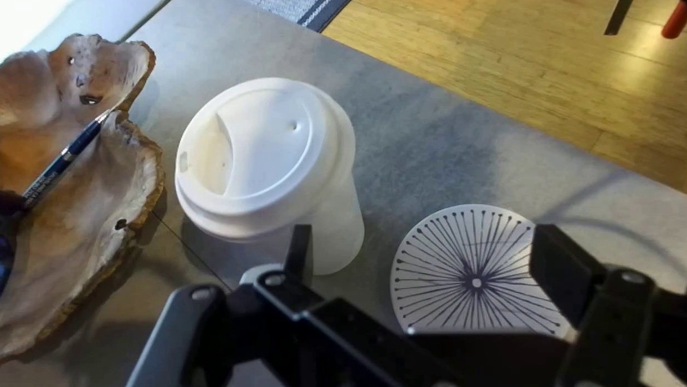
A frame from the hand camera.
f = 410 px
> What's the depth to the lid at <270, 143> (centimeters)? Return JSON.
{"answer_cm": 18.5}
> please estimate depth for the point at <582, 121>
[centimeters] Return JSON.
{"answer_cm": 111.8}
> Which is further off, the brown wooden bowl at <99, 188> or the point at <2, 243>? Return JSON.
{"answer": "brown wooden bowl at <99, 188>"}
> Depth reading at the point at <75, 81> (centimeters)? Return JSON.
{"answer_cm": 38.3}
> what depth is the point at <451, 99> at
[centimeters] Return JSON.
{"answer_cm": 31.4}
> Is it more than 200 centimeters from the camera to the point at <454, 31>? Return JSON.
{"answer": false}
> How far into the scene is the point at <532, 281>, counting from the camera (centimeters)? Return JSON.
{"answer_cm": 23.1}
